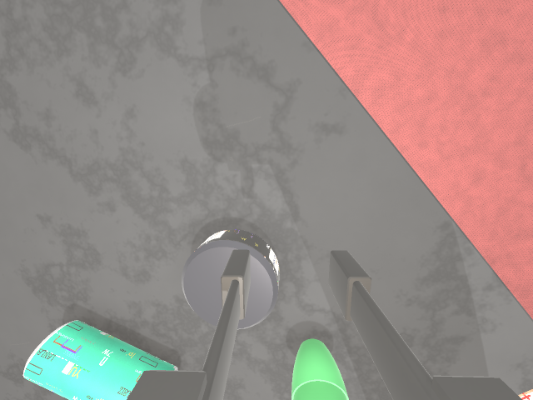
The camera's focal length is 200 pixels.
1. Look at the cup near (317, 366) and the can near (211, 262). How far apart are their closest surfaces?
0.05 meters
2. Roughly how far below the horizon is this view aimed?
77 deg
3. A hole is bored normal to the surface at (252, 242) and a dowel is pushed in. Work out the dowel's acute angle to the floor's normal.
90 deg
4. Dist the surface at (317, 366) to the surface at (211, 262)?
0.13 meters
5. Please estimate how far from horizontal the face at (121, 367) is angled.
75 deg
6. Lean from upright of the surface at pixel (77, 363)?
37 deg
